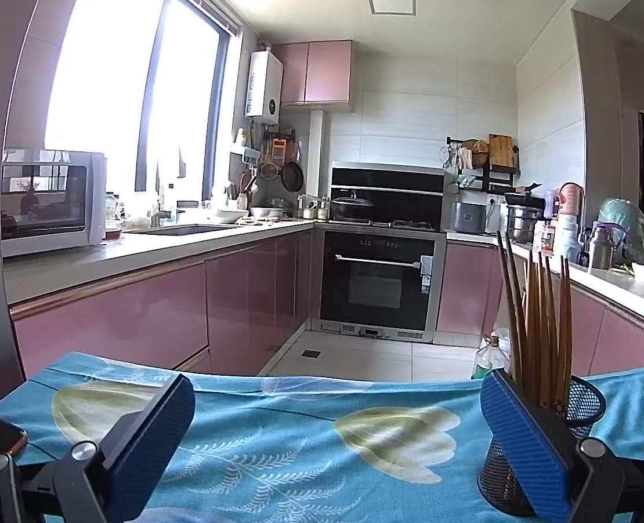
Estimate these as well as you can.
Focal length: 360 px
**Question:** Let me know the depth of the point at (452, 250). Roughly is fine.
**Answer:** 8 feet

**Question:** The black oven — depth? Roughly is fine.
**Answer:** 8 feet

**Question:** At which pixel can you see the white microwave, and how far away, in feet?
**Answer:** (53, 200), 2 feet

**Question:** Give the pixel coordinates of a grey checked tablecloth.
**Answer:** not found

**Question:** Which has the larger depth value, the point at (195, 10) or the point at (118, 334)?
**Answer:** the point at (195, 10)

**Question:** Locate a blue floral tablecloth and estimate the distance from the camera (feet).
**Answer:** (311, 456), 1 foot

